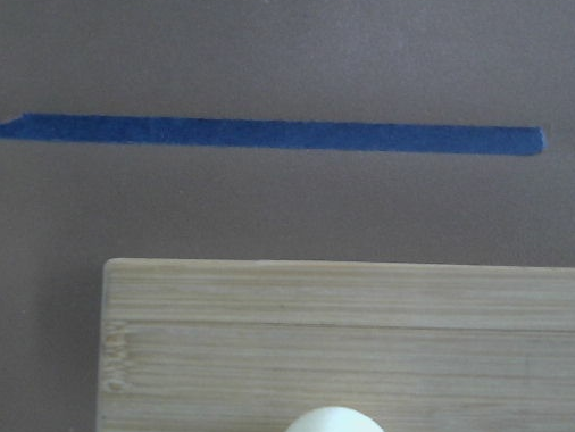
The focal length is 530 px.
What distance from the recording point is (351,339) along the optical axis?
16.5 centimetres

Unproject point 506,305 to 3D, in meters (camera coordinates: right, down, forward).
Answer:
(0.069, 0.028, 0.165)

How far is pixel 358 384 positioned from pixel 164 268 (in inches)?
2.83

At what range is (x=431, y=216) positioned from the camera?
0.184 meters

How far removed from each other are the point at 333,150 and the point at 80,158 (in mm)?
91

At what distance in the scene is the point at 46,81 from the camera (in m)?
0.191

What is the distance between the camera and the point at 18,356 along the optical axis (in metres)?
0.184

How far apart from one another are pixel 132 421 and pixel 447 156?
0.138 meters

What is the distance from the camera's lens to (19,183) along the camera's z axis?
0.619 ft

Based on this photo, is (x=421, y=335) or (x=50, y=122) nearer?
(x=421, y=335)

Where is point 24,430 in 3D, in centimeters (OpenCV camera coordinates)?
(-9.2, 7.5, 18.1)

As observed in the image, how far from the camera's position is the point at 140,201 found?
0.614ft

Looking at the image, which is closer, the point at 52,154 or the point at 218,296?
the point at 218,296

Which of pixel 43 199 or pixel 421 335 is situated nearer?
pixel 421 335

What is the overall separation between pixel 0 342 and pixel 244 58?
133 mm

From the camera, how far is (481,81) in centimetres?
18.8

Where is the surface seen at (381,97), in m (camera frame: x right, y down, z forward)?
(0.033, -0.042, 0.188)

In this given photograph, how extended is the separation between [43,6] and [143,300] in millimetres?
115

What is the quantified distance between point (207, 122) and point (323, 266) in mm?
67

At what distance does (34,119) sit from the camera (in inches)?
7.50

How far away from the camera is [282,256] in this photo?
0.604 feet
